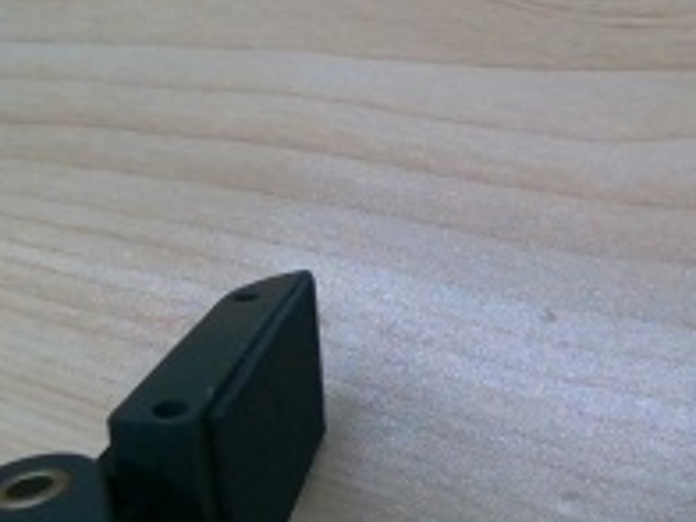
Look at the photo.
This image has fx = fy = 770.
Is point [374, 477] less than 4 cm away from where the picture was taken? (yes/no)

No.

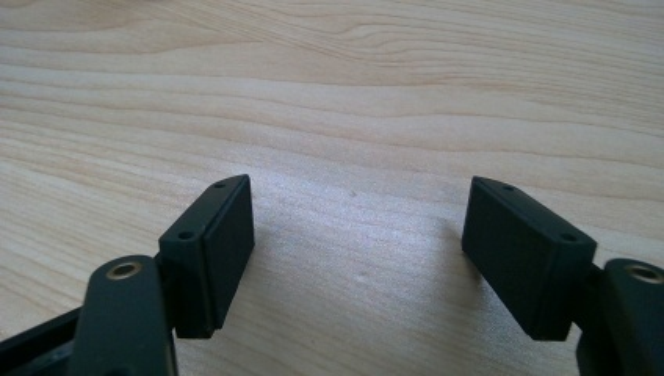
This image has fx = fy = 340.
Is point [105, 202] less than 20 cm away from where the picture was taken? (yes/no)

Yes.

